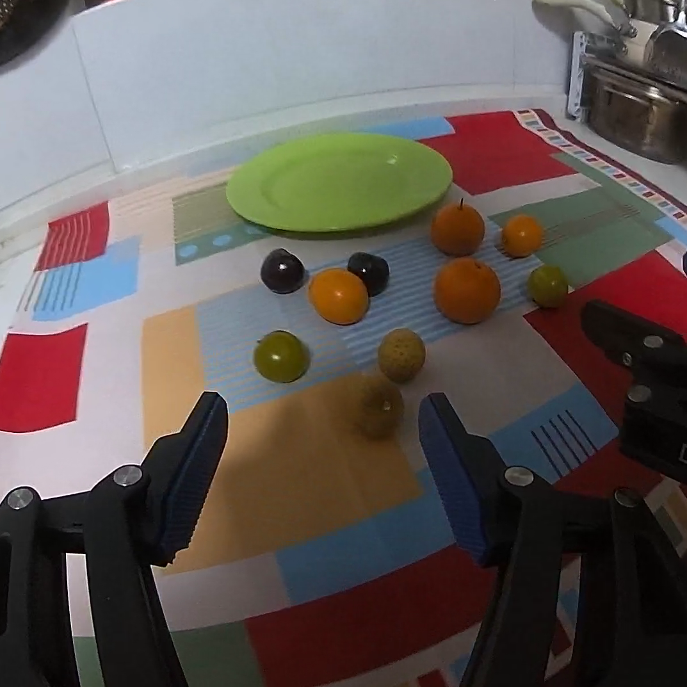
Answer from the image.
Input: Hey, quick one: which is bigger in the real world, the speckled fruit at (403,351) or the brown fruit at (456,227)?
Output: the brown fruit
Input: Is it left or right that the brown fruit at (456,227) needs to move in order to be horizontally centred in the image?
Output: left
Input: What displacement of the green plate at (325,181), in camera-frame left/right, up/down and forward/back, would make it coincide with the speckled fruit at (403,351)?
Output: 4 cm right, 15 cm down, 19 cm back
